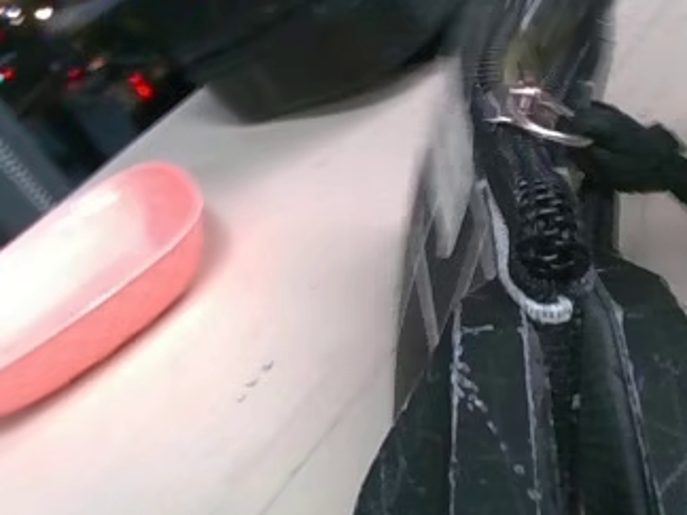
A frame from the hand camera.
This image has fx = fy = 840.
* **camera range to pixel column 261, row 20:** 44.7 cm
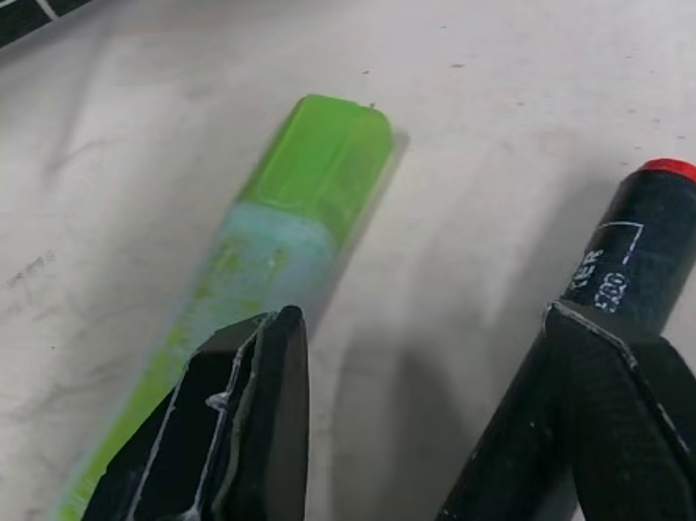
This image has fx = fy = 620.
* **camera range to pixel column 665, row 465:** 6.4 cm
